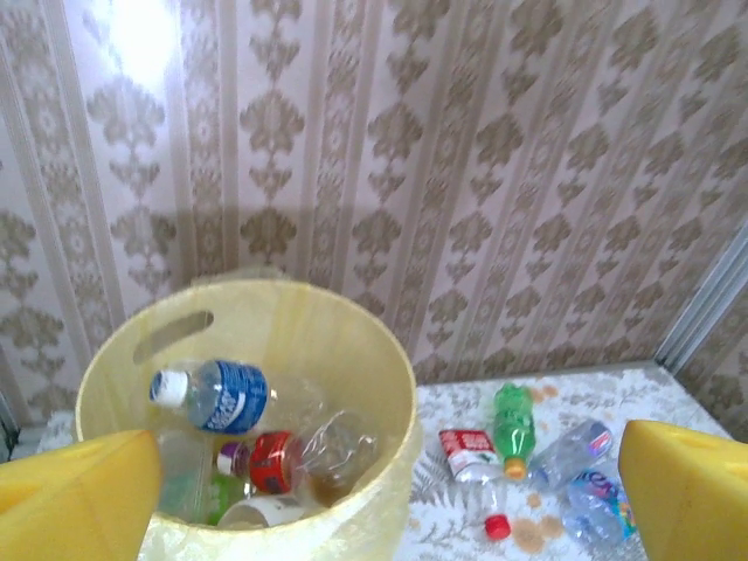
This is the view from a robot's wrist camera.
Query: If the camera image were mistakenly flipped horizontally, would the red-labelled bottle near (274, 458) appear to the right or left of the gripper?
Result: right
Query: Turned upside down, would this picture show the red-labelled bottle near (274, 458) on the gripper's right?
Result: yes
